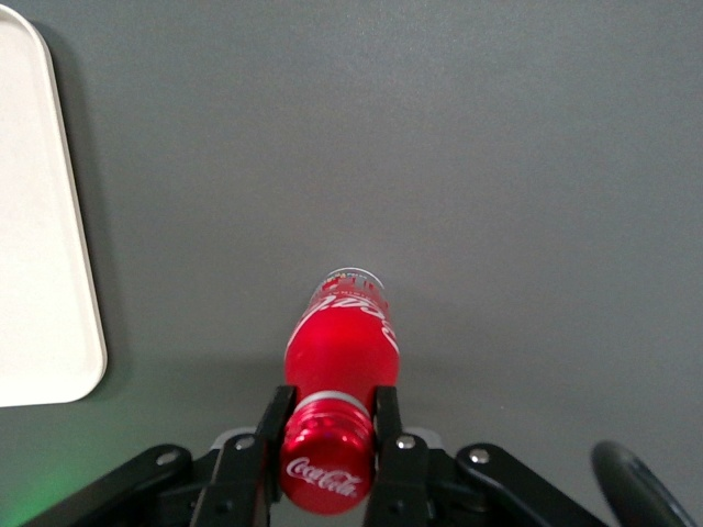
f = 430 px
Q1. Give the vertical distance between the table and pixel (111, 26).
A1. Around 0.0cm

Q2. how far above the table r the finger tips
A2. Around 14.2cm

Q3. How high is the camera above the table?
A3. Around 28.7cm

